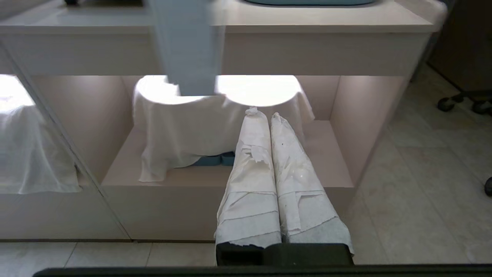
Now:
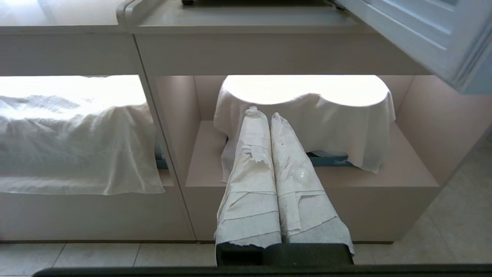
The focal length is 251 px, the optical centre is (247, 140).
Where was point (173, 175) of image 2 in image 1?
[85, 174]
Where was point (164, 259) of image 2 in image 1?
[97, 258]
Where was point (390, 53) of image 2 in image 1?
[255, 53]
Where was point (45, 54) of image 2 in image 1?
out of view
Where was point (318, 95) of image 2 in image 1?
[224, 95]
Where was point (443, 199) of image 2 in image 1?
[387, 201]
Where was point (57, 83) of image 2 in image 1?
out of view
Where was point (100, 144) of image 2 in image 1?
[13, 142]
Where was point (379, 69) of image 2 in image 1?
[251, 69]
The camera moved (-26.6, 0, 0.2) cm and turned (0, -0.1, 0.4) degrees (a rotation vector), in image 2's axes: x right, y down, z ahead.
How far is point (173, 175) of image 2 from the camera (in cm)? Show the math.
Match in image 1: (85, 174)
Lens distortion: small
With the camera's turn undone = (85, 174) rotated by (0, 0.1, -0.4) degrees = (86, 175)
Shift in x = 86 - 173 = -87 px
Pixels from centre = 86 - 247 = -161 px
Depth = (focal length * move right - pixels from centre * move ahead) / shift = (251 * (-26.6) - (-161) * 0.2) / (-87) = (-6676.6 - (-32.2)) / (-87) = -6644.4 / (-87) = 76.4 cm
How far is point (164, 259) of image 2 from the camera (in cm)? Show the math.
Match in image 1: (97, 258)
Lens distortion: small
With the camera's turn undone = (97, 258) rotated by (0, 0.1, -0.4) degrees = (98, 259)
Shift in x = 98 - 164 = -66 px
Pixels from centre = 98 - 247 = -149 px
Depth = (focal length * move right - pixels from centre * move ahead) / shift = (251 * (-26.6) - (-149) * 0.2) / (-66) = (-6676.6 - (-29.8)) / (-66) = -6646.8 / (-66) = 100.7 cm
